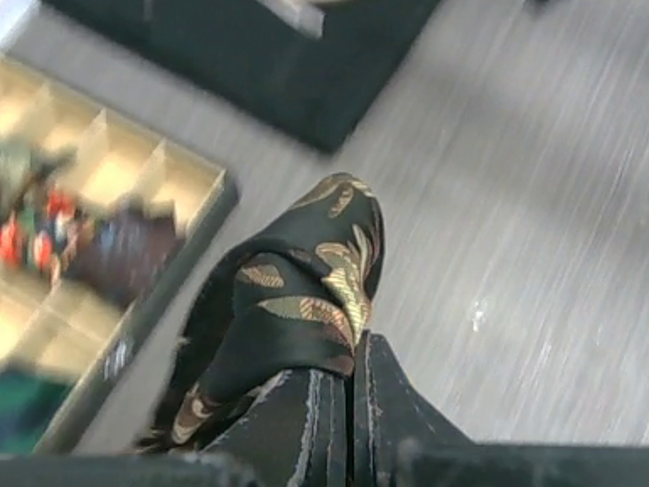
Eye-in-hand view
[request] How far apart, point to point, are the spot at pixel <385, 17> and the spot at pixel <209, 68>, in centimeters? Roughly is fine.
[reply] 18 centimeters
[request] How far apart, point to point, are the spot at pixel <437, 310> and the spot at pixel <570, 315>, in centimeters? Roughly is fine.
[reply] 11 centimeters
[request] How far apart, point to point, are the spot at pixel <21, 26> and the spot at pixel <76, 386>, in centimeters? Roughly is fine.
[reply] 37 centimeters
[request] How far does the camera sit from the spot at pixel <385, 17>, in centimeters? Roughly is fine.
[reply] 64 centimeters
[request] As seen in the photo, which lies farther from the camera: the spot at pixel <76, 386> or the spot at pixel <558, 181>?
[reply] The spot at pixel <558, 181>
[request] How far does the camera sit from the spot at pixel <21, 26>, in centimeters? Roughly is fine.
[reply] 66 centimeters
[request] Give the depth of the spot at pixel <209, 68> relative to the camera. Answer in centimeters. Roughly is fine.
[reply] 62 centimeters
